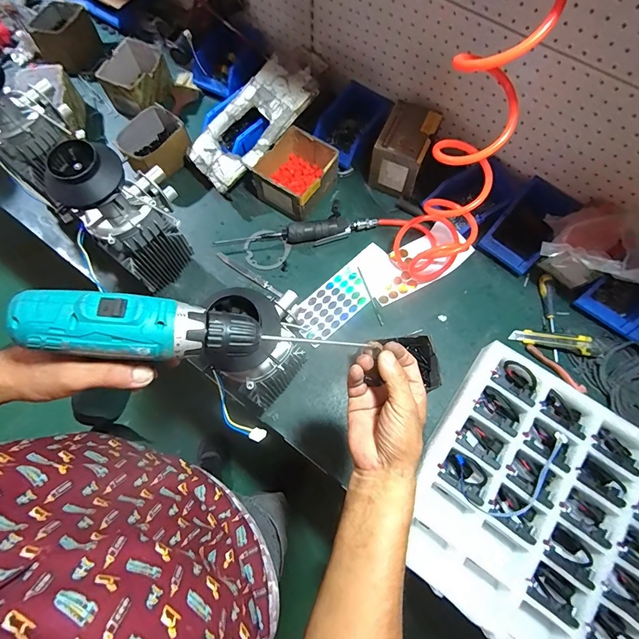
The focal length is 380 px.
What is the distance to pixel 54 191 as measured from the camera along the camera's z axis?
1.762 feet

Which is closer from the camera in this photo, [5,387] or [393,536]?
[5,387]

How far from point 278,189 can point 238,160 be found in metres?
0.132

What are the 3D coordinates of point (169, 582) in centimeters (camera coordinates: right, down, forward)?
(-9.1, 16.0, 23.0)

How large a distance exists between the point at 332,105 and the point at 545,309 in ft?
2.213

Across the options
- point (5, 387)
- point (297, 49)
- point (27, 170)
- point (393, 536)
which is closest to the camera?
point (5, 387)

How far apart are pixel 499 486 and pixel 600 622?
0.855 feet

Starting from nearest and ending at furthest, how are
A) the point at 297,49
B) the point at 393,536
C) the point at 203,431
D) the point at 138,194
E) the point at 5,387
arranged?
1. the point at 5,387
2. the point at 393,536
3. the point at 138,194
4. the point at 297,49
5. the point at 203,431

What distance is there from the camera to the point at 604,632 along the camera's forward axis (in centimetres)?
60.7

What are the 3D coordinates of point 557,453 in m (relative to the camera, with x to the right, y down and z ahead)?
(0.408, 0.230, 0.649)

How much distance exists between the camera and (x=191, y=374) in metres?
1.362

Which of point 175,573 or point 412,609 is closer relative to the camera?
point 175,573

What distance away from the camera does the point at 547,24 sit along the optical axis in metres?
0.375

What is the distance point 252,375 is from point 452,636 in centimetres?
142.6

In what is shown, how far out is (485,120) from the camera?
2.672 ft

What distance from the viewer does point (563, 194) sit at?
80.5cm

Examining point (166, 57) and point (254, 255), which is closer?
point (254, 255)

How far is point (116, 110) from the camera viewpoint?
984mm

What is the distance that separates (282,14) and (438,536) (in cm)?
119.4

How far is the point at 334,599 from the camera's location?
341 mm

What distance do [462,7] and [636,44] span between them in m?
0.279

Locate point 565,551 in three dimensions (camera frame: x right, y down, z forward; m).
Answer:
(0.426, 0.402, 0.655)

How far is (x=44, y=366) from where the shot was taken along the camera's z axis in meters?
0.313
